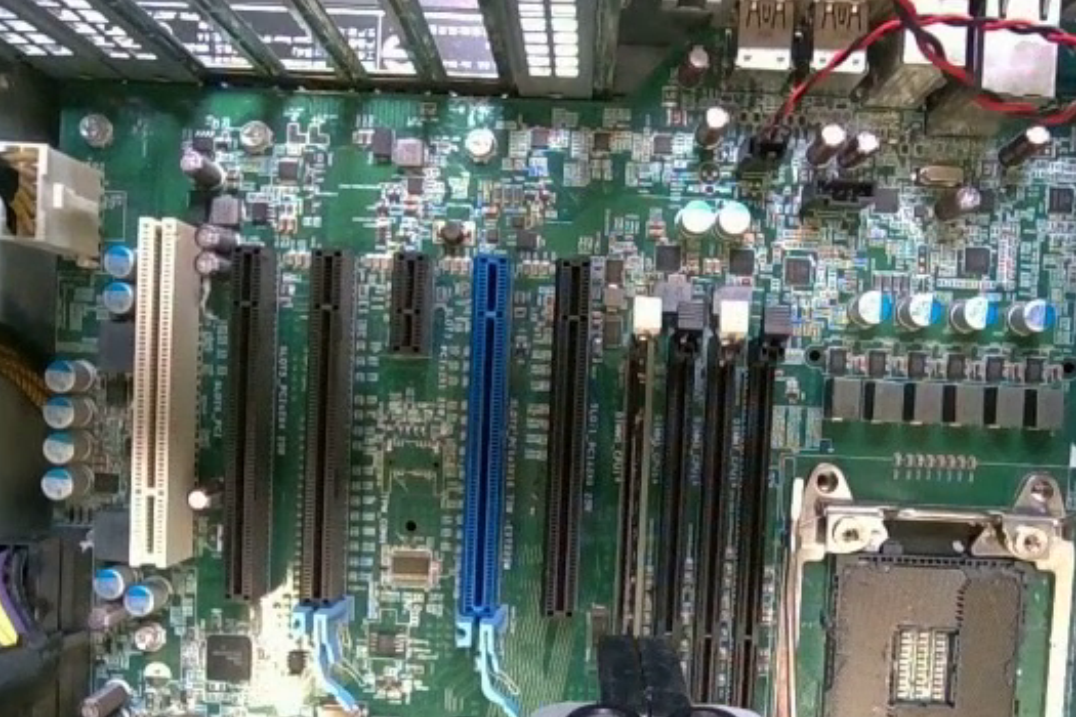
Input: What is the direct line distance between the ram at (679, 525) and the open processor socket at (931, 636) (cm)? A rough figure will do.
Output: 7 centimetres
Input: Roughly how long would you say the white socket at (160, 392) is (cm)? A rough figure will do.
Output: 8 centimetres
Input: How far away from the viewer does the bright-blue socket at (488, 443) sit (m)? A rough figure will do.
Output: 0.20 metres
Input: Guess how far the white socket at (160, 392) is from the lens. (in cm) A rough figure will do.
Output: 19 centimetres
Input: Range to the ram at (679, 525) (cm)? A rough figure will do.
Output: 21 centimetres
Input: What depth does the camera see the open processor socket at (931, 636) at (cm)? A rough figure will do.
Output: 21 centimetres
